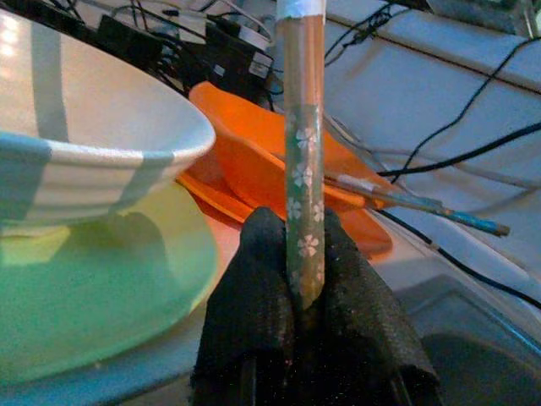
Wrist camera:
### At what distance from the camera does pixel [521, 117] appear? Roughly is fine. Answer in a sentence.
Pixel [521, 117] is at a depth of 35cm.

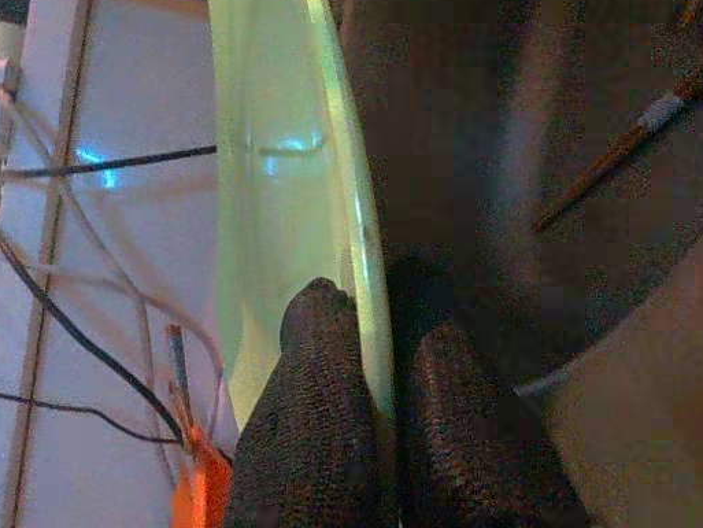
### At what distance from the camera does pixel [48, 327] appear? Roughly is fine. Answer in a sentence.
Pixel [48, 327] is at a depth of 45cm.

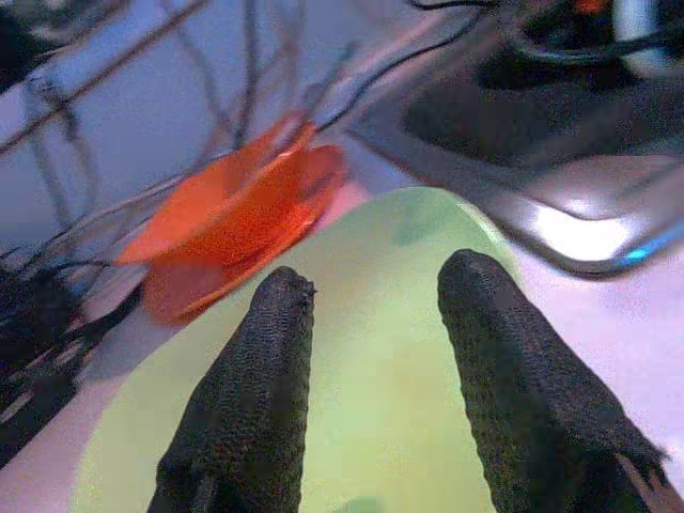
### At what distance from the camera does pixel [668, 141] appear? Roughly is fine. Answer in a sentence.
Pixel [668, 141] is at a depth of 19cm.

